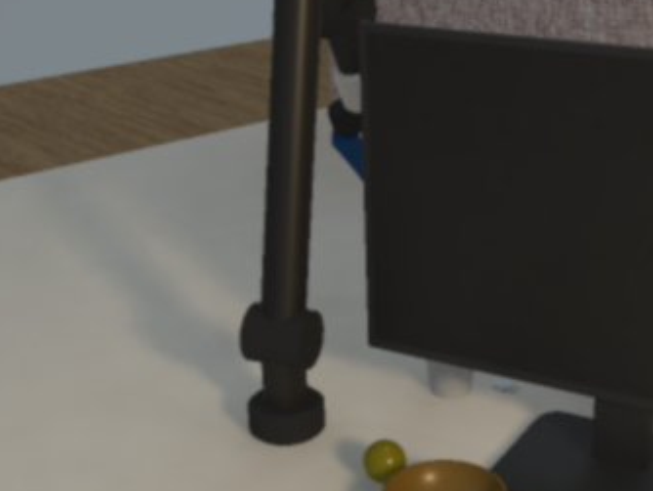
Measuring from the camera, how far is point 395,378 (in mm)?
1419

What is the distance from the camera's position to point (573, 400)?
1.35m

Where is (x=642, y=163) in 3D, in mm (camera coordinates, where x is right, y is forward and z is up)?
(277, 1077, 72)

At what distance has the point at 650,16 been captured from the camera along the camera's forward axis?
1.87m

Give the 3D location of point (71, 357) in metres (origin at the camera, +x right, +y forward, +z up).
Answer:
(-0.304, 1.510, -0.133)

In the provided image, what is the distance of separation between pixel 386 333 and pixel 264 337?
0.13 metres

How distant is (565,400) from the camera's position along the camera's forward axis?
135.2 cm

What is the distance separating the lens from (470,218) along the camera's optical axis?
3.906 feet

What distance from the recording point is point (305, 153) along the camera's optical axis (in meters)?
1.24

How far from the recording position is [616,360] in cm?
115.4

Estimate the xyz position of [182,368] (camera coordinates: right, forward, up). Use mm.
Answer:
(-167, 1467, -144)

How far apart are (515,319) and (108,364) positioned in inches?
20.78

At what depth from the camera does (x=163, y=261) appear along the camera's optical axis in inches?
70.52

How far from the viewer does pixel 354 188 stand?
206.5 centimetres
